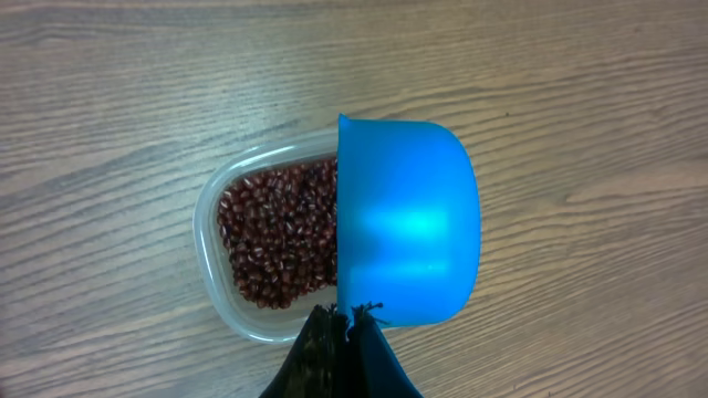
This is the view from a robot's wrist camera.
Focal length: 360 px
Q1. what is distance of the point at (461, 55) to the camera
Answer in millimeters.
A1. 317 millimeters

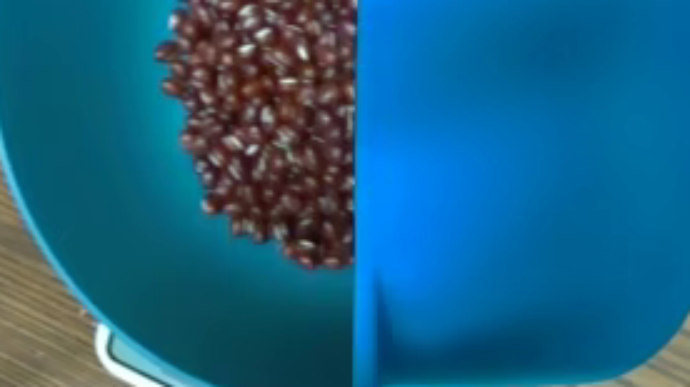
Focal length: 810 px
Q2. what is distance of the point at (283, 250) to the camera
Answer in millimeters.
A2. 239 millimeters

